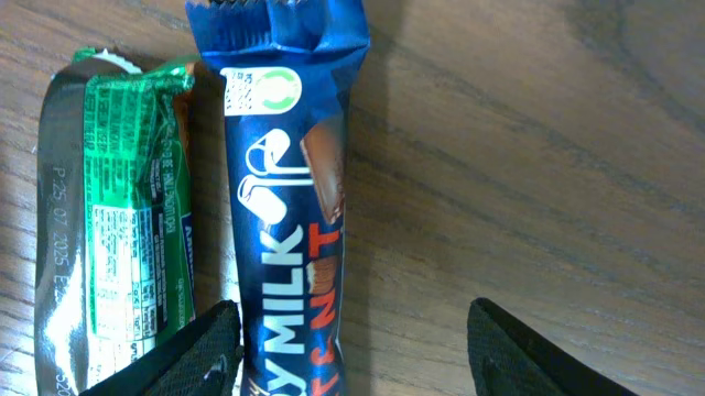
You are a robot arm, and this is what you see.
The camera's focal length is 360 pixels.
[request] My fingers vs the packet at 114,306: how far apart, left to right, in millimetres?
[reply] Left 56 millimetres.
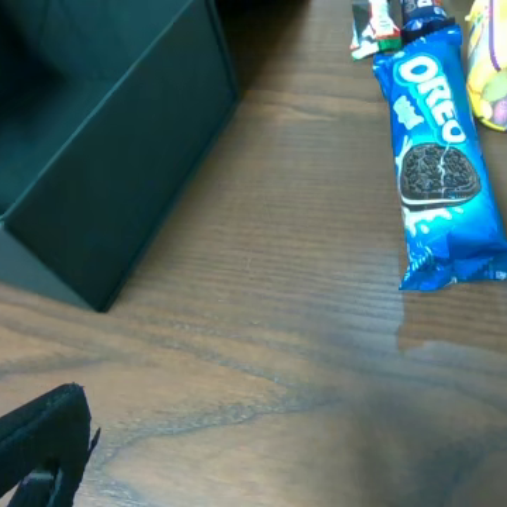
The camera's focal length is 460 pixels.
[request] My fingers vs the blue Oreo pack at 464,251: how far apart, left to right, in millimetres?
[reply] Right 68 millimetres.
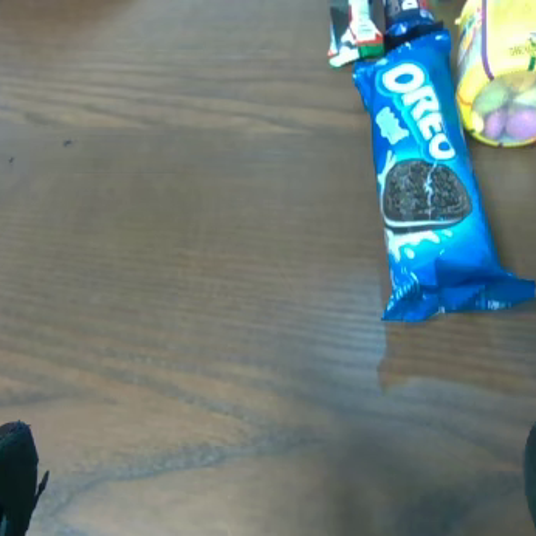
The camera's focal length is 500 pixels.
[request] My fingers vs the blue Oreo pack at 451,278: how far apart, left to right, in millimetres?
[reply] Right 69 millimetres.
